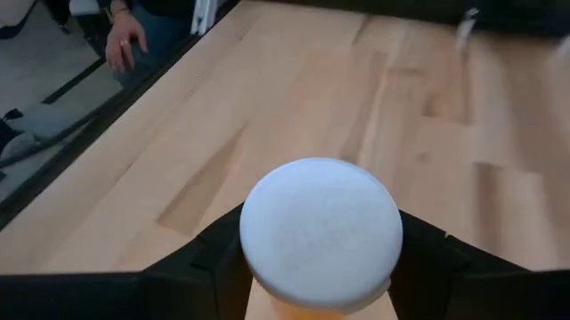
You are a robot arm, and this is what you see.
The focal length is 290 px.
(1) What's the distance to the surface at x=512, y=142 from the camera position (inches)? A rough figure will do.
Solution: 9 in
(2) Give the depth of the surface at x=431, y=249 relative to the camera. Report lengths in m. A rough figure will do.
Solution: 0.07 m
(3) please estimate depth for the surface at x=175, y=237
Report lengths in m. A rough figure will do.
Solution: 0.20 m
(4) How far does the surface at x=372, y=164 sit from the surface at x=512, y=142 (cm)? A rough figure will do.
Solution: 12 cm
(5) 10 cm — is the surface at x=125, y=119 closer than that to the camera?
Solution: no
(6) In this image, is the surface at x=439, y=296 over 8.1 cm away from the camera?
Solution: no
